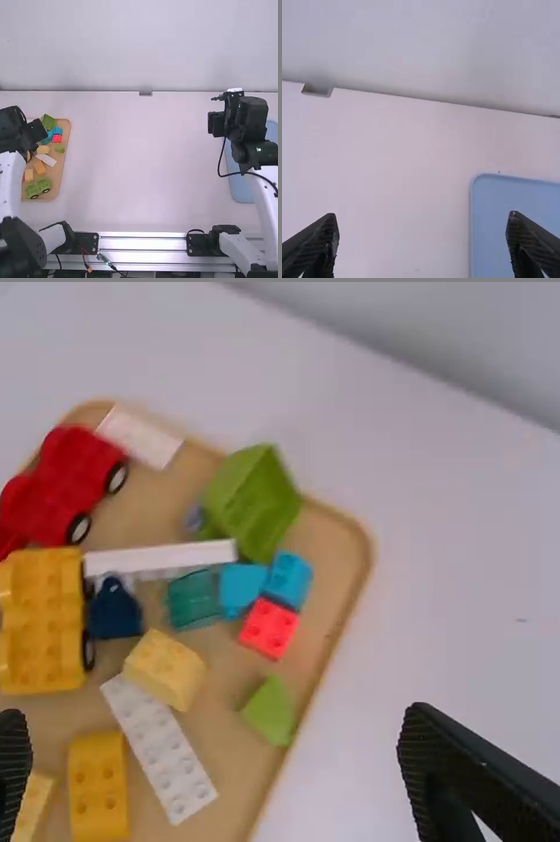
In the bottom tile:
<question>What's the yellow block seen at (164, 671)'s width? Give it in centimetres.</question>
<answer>Approx. 5.0cm.</answer>
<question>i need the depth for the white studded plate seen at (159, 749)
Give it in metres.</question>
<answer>Approx. 0.291m.</answer>
